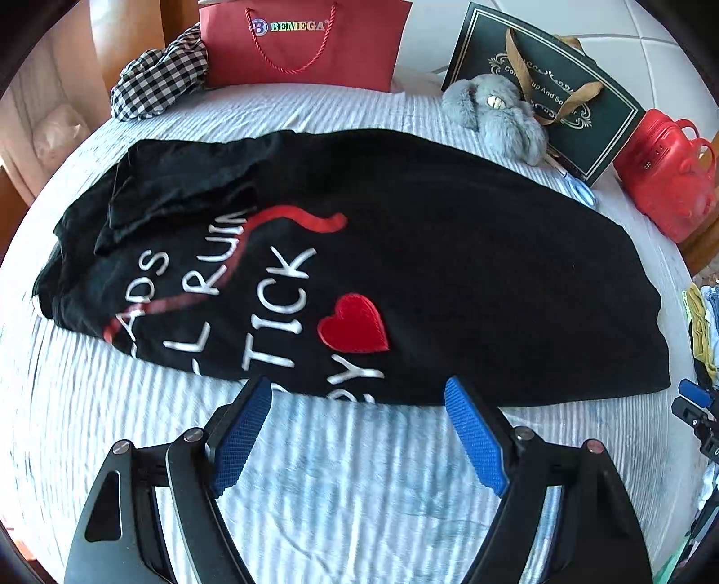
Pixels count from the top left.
<question>What camera-frame translation would place the black T-shirt at x=427, y=251 exactly where the red heart at x=354, y=324 is (left/right, up/down, forward/back)? Report lengths in cm. Positive means right and up and forward.</question>
<answer>-4.7, -4.5, -2.6</answer>
<question>Does the red heart at x=354, y=324 measure under 7 cm across? True or false?</question>
<answer>True.</answer>
